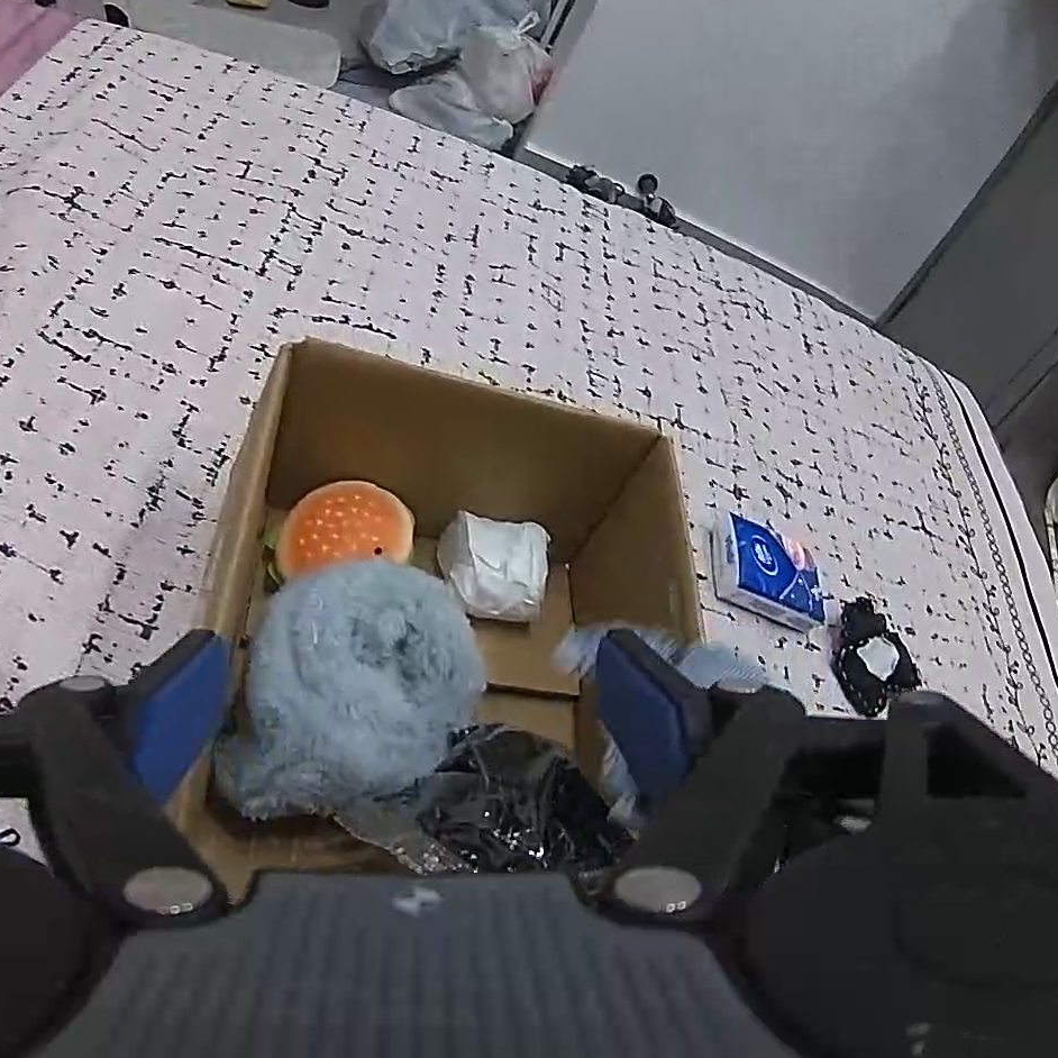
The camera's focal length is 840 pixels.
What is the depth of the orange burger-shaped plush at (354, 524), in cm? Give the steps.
True size ≈ 5.4 cm
Opposite edges: (279, 536), (412, 516)
Size in pixels = √((412 - 279)² + (536 - 516)²) = 134 px
Distance = focal length × true size / size in pixels = 840 × 5.4 / 134 = 33.9 cm
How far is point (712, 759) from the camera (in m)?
0.083
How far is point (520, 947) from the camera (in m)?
0.053
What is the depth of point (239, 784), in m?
0.236
